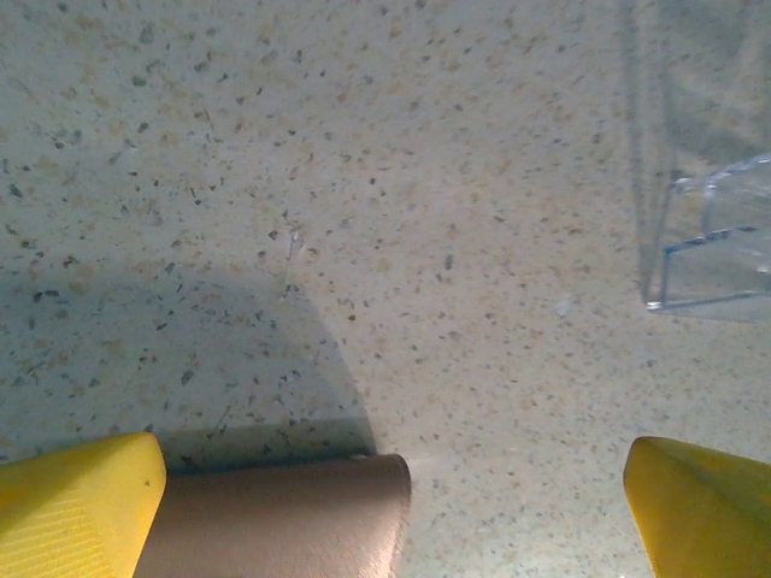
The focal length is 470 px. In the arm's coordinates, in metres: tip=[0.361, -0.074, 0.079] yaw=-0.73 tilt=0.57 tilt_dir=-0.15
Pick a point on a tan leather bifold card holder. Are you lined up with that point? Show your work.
Tan leather bifold card holder: pixel (330, 518)
Spot straight below the gripper: (295, 362)
Gap right in the image ~ 0.003 m
Gap up in the image ~ -0.043 m
Image right, in the arm's axes = (cos(yaw), sin(yaw)) = (cos(-0.73), sin(-0.73)) = (0.745, -0.667)
Image up, in the arm's axes = (-sin(yaw), cos(yaw)) = (0.667, 0.745)
Move = gap right * image right + gap up * image up = 0.003 * (0.745, -0.667) + (-0.043) * (0.667, 0.745) = (-0.026, -0.034) m
Target = tip + move = (0.361, -0.074) + (-0.026, -0.034) = (0.335, -0.108) m
Length of the move = sqrt((-0.026)**2 + (-0.034)**2) = 0.043 m
Lined up (within 0.02 m)? 0.043 >= 0.02, so no
